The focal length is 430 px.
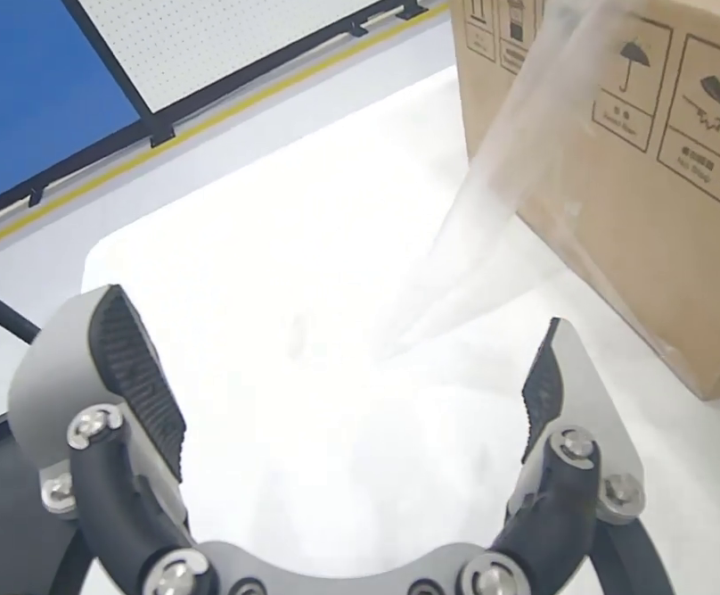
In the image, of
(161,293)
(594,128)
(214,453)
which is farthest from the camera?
(161,293)

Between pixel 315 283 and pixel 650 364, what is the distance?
21.6 centimetres

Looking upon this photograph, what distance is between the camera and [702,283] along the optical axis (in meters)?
0.170

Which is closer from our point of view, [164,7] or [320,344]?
[320,344]

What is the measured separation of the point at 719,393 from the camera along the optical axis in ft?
0.649

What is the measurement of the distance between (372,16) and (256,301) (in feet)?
8.191

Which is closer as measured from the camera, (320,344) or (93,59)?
(320,344)

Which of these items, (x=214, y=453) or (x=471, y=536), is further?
(x=214, y=453)

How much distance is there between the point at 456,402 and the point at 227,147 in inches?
75.01

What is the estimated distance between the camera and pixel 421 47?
1977 millimetres

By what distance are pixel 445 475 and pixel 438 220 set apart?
0.189 metres

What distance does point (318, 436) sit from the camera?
9.69 inches

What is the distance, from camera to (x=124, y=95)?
1.951 m

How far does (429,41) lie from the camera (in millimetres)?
2005

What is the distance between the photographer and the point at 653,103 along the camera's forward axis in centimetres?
15.3

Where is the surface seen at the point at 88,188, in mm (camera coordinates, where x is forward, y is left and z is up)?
(2029, 1360, 547)

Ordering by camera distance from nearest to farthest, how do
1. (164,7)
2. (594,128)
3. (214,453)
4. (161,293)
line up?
1. (594,128)
2. (214,453)
3. (161,293)
4. (164,7)

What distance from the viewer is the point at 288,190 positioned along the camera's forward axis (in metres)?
0.414

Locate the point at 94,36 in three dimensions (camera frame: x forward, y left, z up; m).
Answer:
(1.753, 1.168, 1.149)

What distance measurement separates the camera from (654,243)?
7.37 inches

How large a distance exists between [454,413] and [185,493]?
0.164m

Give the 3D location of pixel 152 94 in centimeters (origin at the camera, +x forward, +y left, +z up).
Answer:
(200.0, 101.3, 99.7)

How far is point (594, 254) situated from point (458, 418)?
116 millimetres
